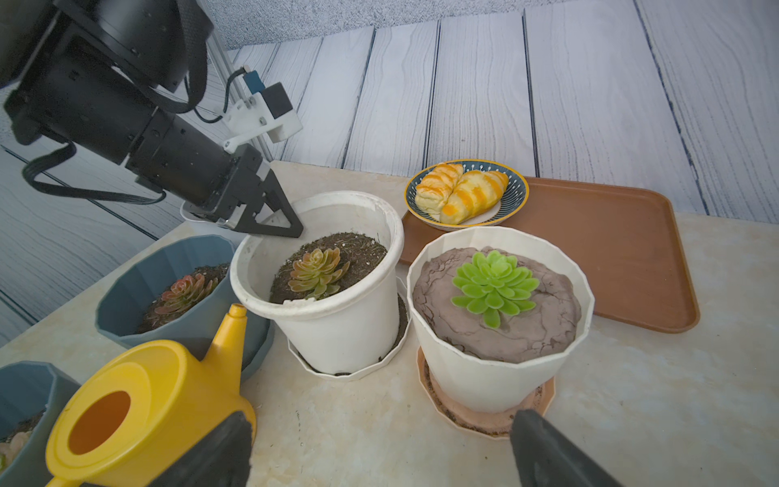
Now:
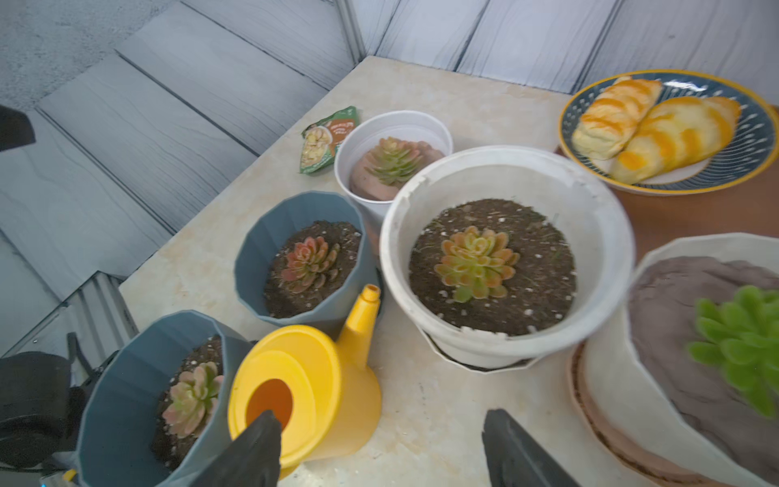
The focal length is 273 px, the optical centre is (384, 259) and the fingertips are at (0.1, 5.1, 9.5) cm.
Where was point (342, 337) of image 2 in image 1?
[208, 355]
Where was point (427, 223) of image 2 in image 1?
[288, 256]
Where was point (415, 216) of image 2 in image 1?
[273, 248]
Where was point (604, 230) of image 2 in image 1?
[390, 228]
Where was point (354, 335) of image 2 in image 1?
[218, 351]
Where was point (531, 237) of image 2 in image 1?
[363, 252]
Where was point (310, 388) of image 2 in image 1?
[150, 391]
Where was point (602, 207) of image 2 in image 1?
[388, 216]
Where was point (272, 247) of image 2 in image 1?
[148, 294]
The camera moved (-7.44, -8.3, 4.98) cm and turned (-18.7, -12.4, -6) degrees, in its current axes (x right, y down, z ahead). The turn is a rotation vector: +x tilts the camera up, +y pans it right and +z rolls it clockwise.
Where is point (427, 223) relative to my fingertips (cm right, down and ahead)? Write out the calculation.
In image 1: (288, 256)
Lens distortion: small
Corrected for the turn = (288, 256) rotated by (18.7, 12.4, 6) degrees = (353, 158)
Parallax in x = 353 − 427 = -74 px
Pixels from centre = 353 − 384 = -31 px
Depth = (focal length × move right − pixels from centre × move ahead) ÷ parallax = (273 × (-7.44) − (-31) × 4.98) ÷ (-74) = (-2031.12 − (-154.38)) ÷ (-74) = -1876.74 ÷ (-74) = 25.4 cm
Right of the camera ≈ 4.0 cm
Down from the camera ≈ -3.1 cm
From the fingertips = (right, down, depth) − fingertips = (4.0, -3.1, 25.4) − (0.1, 5.1, 9.5) = (3.9, -8.2, 15.9) cm
Is that point where the fingertips would close? no
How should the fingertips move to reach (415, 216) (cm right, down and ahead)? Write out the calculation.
In image 1: (273, 248)
Lens distortion: small
Corrected for the turn = (273, 248) rotated by (18.7, 12.4, 6) degrees = (339, 149)
Parallax in x = 339 − 415 = -76 px
Pixels from centre = 339 − 384 = -45 px
Depth = (focal length × move right − pixels from centre × move ahead) ÷ parallax = (273 × (-7.44) − (-45) × 4.98) ÷ (-76) = (-2031.12 − (-224.1)) ÷ (-76) = -1807.02 ÷ (-76) = 23.8 cm
Right of the camera ≈ 2.8 cm
Down from the camera ≈ -3.5 cm
From the fingertips = (right, down, depth) − fingertips = (2.8, -3.5, 23.8) − (0.1, 5.1, 9.5) = (2.7, -8.6, 14.3) cm
Is that point where the fingertips would close? no
